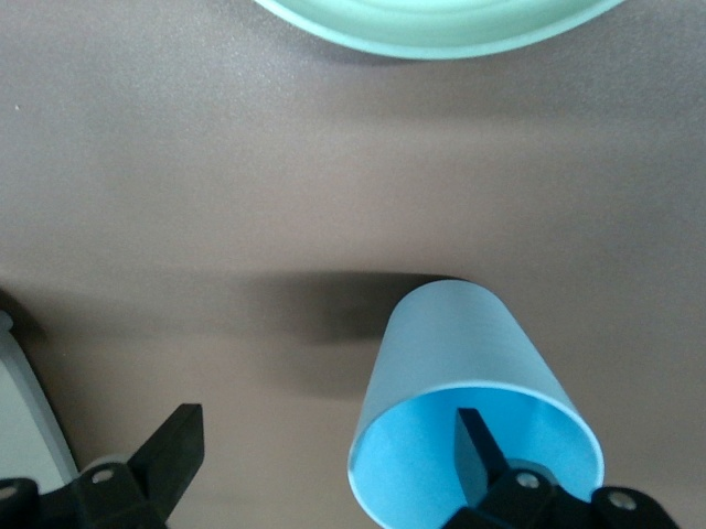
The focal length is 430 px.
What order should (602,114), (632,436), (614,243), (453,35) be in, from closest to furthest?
(453,35), (602,114), (614,243), (632,436)

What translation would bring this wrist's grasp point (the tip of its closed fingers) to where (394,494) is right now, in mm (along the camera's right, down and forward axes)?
(24, 19, -12)

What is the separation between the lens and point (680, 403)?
0.21 m

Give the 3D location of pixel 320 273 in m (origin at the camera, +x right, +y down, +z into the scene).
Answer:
(-0.017, 0.002, 0.200)

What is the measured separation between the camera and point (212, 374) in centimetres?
23.3

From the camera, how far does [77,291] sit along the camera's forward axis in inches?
8.55

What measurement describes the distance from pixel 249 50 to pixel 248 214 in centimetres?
6.6

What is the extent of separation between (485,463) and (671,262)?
0.437 ft

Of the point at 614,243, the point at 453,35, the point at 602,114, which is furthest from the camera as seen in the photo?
the point at 614,243

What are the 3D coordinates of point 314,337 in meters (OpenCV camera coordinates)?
(-0.021, 0.035, 0.216)

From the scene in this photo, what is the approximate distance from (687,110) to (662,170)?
2.2 cm

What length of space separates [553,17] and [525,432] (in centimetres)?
14.8

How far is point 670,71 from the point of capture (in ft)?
0.50

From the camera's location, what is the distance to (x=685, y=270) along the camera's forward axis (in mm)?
183

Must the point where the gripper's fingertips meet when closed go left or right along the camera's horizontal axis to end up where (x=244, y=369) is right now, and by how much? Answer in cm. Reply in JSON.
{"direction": "left", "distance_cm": 5.0}

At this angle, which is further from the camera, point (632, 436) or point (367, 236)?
point (632, 436)

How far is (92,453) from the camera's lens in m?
0.27

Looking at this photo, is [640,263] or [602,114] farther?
[640,263]

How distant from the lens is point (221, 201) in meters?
0.19

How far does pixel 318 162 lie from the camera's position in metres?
0.18

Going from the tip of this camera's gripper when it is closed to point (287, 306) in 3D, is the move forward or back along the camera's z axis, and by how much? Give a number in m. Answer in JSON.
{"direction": "forward", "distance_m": 0.046}

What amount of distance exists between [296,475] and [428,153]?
207mm

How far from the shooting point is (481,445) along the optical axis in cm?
12.2

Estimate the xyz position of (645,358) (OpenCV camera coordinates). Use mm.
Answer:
(139, 43, 204)

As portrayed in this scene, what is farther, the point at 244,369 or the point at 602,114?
the point at 244,369

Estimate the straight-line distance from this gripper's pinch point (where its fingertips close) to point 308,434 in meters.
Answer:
0.09

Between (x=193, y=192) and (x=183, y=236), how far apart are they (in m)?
0.02
